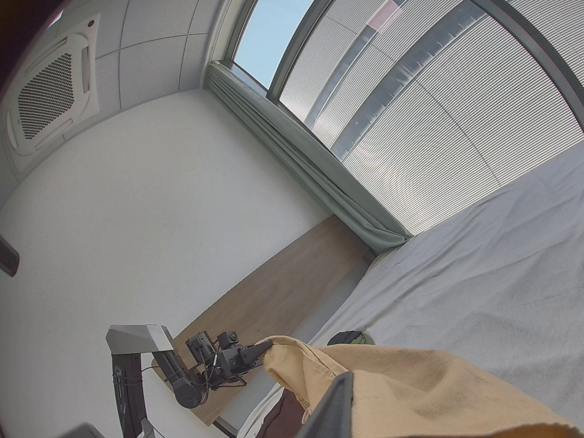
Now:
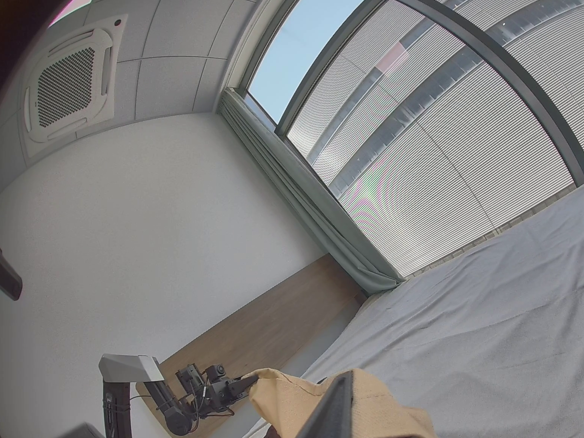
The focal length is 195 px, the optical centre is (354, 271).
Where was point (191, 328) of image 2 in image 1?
[201, 299]
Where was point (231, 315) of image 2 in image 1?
[239, 282]
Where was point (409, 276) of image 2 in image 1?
[417, 232]
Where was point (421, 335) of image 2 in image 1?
[433, 282]
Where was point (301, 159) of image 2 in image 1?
[298, 122]
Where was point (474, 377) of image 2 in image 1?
[494, 315]
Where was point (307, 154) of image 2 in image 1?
[303, 119]
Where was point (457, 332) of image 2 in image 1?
[471, 275]
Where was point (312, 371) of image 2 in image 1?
[324, 330]
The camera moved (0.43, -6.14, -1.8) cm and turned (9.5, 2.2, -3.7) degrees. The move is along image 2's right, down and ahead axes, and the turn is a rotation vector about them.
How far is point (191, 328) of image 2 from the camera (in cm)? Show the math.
In image 1: (201, 299)
Lens distortion: too large to triangulate
Depth: about 78.5 cm
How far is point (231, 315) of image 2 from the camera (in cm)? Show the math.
In image 1: (239, 282)
Lens distortion: too large to triangulate
Depth: about 92.1 cm
